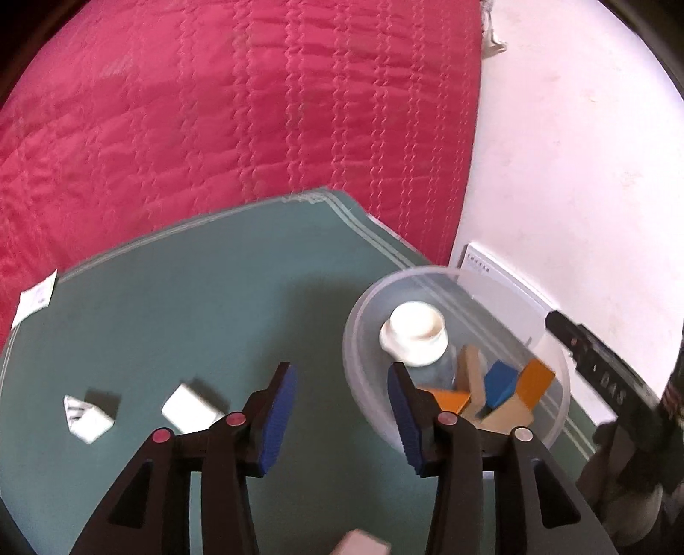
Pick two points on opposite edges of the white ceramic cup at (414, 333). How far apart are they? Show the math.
Real size: about 6.0 cm
Edges: (390, 315), (443, 354)
Size in pixels = sqrt((443 - 390)^2 + (354 - 315)^2) = 66 px
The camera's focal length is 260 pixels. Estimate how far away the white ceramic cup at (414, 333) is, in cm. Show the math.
Distance from the camera = focal length * real size / size in pixels = 260 * 6.0 / 66 = 23.6 cm
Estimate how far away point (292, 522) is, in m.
0.125
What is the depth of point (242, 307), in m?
0.269
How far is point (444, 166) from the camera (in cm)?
65.2
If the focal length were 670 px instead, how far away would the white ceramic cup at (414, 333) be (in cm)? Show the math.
Distance from the camera = focal length * real size / size in pixels = 670 * 6.0 / 66 = 60.9 cm
